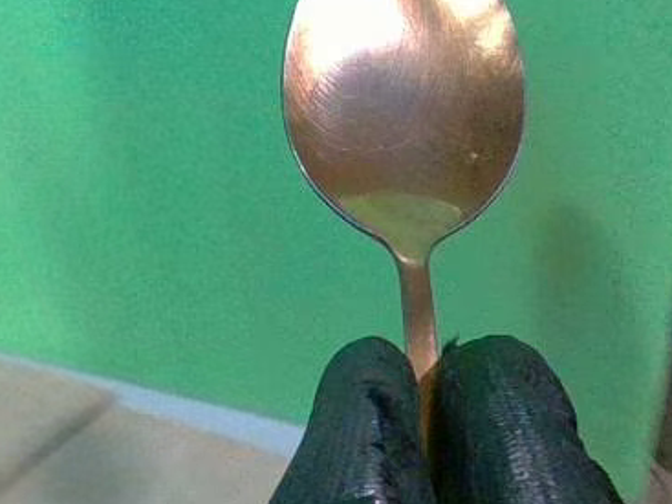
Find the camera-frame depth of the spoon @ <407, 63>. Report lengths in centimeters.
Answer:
11.8
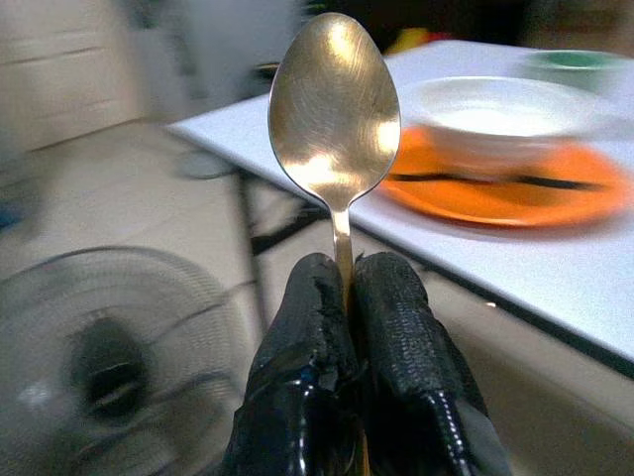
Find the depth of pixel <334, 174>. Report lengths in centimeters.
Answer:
12.1
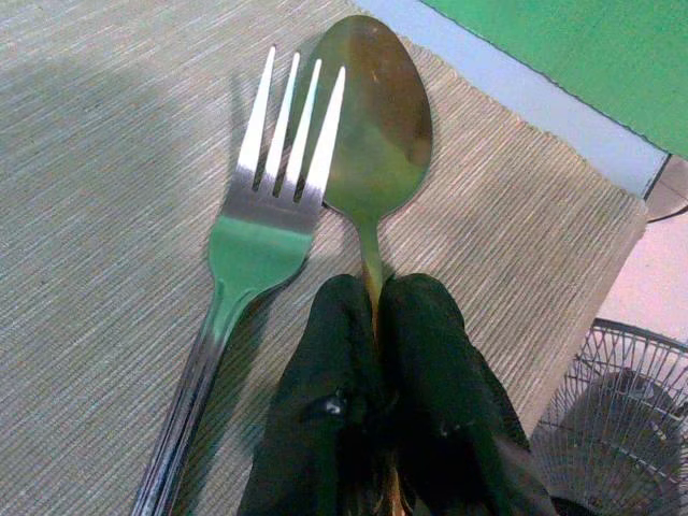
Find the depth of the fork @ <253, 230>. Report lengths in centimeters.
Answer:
10.6
